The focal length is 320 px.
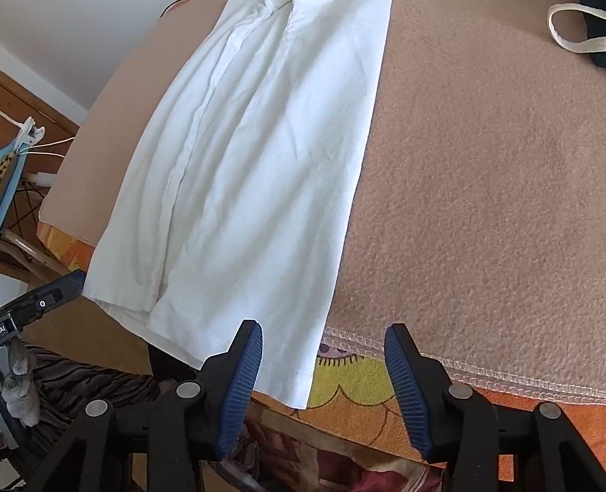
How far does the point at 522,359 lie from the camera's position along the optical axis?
10.6 cm

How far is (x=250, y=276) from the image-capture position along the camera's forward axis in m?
0.17

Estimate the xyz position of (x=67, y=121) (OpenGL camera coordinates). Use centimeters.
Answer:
(-132.2, 69.0, -131.8)

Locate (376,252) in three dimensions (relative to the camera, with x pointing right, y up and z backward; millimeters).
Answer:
(35, -3, -150)

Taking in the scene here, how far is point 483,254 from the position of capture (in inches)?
5.04

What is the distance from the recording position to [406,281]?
140 mm

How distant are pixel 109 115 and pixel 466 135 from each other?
1.592 feet

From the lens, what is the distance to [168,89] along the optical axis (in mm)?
297

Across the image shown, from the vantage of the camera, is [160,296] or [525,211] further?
[160,296]

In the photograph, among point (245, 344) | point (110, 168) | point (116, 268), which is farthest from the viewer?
point (110, 168)

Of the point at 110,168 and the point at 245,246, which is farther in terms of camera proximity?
the point at 110,168

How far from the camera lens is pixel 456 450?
58 millimetres

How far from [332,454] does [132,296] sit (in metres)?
0.42

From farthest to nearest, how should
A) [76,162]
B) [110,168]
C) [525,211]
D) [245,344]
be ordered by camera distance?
[76,162]
[110,168]
[525,211]
[245,344]

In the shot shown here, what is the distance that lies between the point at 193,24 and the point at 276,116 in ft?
1.16

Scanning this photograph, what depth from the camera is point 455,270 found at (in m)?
0.13

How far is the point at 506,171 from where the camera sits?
0.13 m

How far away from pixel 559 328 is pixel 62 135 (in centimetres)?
196.6

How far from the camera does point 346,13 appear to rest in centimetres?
21.5

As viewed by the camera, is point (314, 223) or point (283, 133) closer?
point (314, 223)

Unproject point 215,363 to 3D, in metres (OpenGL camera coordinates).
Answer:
(-0.027, -0.036, -0.092)

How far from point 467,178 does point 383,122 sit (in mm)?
60

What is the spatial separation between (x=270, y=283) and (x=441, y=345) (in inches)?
3.54
